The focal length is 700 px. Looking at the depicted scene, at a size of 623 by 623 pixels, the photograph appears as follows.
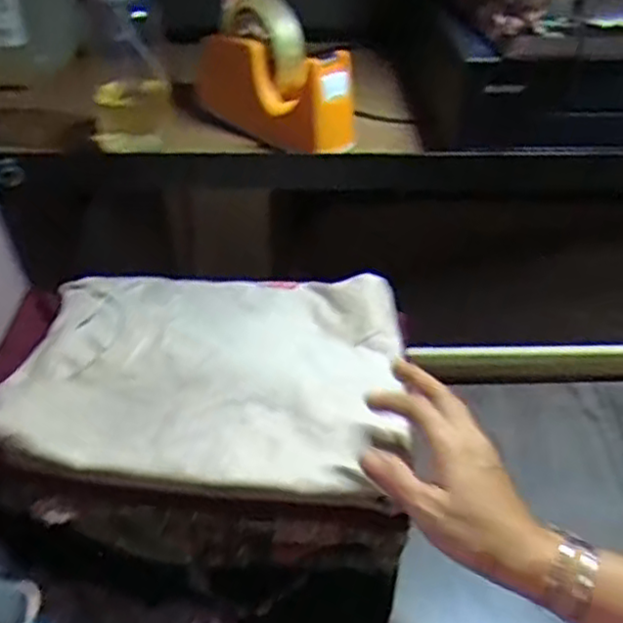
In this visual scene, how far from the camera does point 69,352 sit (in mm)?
546

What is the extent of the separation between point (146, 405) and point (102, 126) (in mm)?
308

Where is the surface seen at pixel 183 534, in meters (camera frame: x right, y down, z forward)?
(-0.096, 0.167, 0.522)

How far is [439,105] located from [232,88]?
21.0 cm

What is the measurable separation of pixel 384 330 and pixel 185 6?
0.449 metres

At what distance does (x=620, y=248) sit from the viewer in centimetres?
82.0

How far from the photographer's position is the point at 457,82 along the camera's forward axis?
0.645 metres

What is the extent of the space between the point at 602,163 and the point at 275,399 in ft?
1.241

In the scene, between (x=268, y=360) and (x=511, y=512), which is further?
(x=268, y=360)

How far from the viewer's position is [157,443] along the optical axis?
50.3 cm

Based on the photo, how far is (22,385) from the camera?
20.09 inches

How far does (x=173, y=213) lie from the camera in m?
0.820

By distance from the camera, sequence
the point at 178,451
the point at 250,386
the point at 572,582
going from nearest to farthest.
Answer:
1. the point at 572,582
2. the point at 178,451
3. the point at 250,386

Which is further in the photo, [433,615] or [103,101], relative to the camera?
[103,101]

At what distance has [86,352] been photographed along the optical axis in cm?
54.9

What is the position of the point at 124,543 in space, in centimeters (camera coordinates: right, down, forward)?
(-14.0, 17.4, 52.3)

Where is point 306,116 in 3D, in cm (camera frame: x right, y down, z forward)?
(-0.5, -18.3, 66.3)

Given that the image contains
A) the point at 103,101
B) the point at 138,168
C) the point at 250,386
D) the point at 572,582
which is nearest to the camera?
the point at 572,582

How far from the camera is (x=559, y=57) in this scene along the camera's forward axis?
1.920 feet

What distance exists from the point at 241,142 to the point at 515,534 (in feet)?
1.512

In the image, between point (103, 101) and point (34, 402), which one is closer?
point (34, 402)

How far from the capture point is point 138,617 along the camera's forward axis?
565mm

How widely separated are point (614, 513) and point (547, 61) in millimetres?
427
